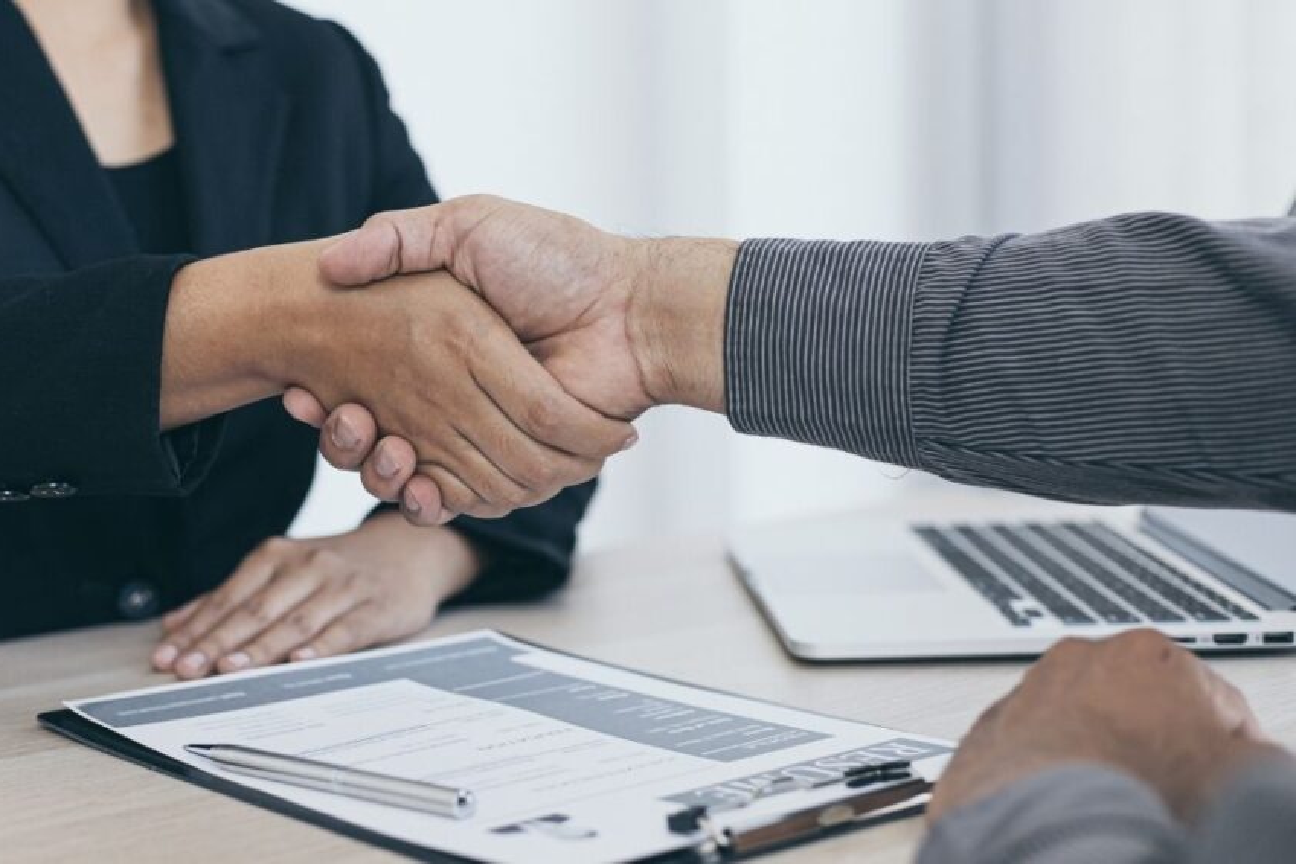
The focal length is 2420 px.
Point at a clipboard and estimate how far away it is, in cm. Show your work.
Position in the image: (689, 844)
Endpoints: (43, 726), (920, 811)
Size in the image = √((920 - 43)² + (811 - 726)²) = 881 px
Physical size ≈ 27.0 cm
Depth = focal length × physical size / size in the image = 2420 × 27.0 / 881 = 74.2 cm
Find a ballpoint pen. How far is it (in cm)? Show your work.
Position in the image: (340, 780)
Endpoints: (185, 747), (474, 806)
Size in the image = √((474 - 185)² + (806 - 747)²) = 295 px
Physical size ≈ 9.6 cm
Depth = focal length × physical size / size in the image = 2420 × 9.6 / 295 = 78.8 cm
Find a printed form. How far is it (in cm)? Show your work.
Position in the image: (510, 742)
Endpoints: (67, 703), (938, 768)
Size in the image = √((938 - 67)² + (768 - 703)²) = 873 px
Physical size ≈ 30.5 cm
Depth = focal length × physical size / size in the image = 2420 × 30.5 / 873 = 84.5 cm
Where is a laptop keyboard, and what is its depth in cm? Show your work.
Position in the image: (1072, 575)
Endpoints: (914, 532), (1257, 617)
Size in the image = √((1257 - 914)² + (617 - 532)²) = 353 px
Physical size ≈ 16.1 cm
Depth = focal length × physical size / size in the image = 2420 × 16.1 / 353 = 110.4 cm
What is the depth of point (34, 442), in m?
0.982
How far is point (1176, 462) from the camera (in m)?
0.829
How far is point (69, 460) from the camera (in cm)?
98.6
